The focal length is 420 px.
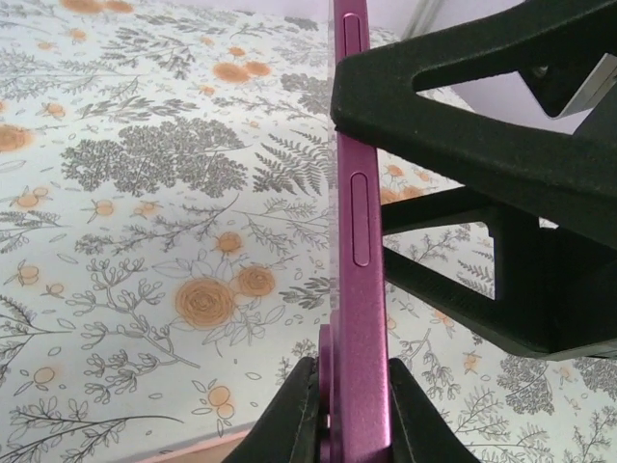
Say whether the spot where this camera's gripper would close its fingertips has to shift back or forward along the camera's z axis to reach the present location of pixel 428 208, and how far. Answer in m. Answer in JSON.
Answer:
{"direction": "forward", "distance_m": 0.056}

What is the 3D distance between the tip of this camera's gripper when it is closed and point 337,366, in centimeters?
3.1

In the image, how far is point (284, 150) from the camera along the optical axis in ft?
1.404

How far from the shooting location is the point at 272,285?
31.8cm

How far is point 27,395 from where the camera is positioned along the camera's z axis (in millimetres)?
229

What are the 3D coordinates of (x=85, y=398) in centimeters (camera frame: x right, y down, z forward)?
(-12.0, 9.0, 23.5)

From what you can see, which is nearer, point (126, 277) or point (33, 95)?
point (126, 277)

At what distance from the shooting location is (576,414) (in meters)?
0.320

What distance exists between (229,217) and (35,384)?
0.554 ft

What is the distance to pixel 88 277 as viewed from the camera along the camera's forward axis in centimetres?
28.1

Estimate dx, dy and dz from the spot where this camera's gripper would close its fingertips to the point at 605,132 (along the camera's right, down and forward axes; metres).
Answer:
(0.073, -0.062, 0.015)

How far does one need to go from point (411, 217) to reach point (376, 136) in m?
0.080

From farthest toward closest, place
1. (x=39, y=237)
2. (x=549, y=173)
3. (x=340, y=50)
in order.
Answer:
1. (x=39, y=237)
2. (x=340, y=50)
3. (x=549, y=173)

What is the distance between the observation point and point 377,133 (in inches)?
2.95

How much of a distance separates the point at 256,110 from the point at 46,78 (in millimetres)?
191

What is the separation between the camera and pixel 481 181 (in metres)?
0.069

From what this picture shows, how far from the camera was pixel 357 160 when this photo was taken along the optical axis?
7.8 cm

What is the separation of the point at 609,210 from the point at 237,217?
311 mm

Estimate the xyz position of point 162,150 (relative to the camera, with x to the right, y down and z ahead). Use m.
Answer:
(-0.127, -0.070, 0.376)

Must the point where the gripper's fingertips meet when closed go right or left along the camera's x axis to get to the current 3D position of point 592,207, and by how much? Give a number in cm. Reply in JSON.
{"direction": "right", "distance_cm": 3.3}

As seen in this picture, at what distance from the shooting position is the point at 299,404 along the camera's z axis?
0.069 metres

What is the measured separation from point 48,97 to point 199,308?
241 millimetres

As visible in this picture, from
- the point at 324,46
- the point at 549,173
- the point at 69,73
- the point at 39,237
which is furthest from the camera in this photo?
the point at 324,46

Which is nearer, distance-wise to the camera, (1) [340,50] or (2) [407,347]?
(1) [340,50]

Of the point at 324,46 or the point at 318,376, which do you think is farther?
the point at 324,46

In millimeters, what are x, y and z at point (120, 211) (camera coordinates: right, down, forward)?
(-139, -15, 322)

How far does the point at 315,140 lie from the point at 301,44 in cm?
22.0
